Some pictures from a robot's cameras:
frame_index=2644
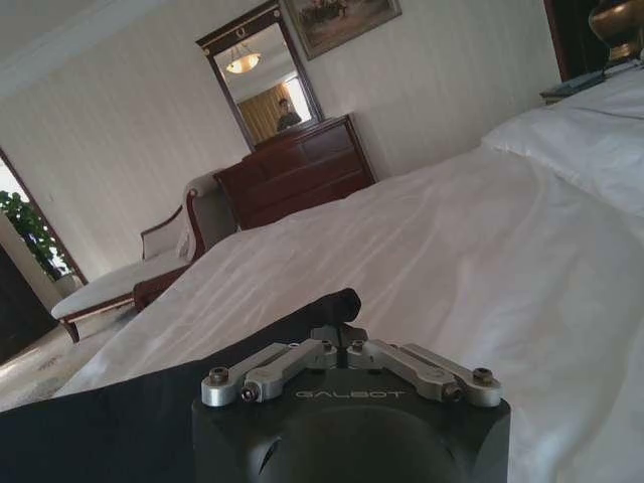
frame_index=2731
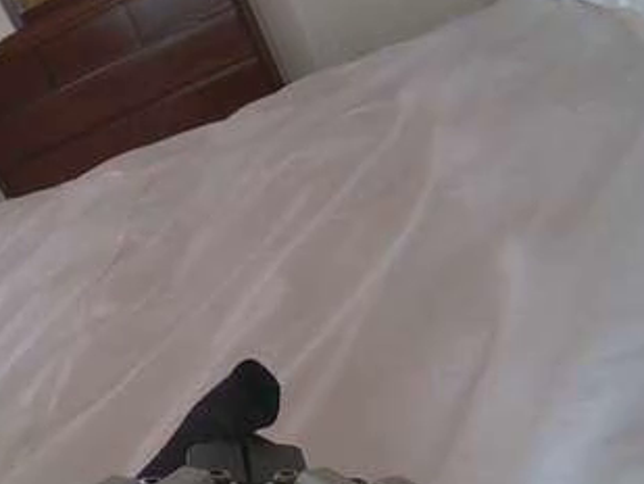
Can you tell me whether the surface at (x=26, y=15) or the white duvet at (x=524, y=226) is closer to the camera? The white duvet at (x=524, y=226)
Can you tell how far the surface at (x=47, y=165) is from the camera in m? 3.00 meters
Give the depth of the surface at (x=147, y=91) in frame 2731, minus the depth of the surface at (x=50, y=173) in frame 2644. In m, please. -0.94 meters
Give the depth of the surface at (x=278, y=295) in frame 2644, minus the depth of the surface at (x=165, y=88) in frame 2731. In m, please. -2.10 meters
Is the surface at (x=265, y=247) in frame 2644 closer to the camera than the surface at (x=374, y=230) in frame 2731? No
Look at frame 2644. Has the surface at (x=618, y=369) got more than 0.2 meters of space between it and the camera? Yes
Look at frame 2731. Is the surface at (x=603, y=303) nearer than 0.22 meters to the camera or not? No
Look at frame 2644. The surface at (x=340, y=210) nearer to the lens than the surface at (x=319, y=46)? Yes
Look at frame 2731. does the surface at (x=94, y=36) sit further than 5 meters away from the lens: No
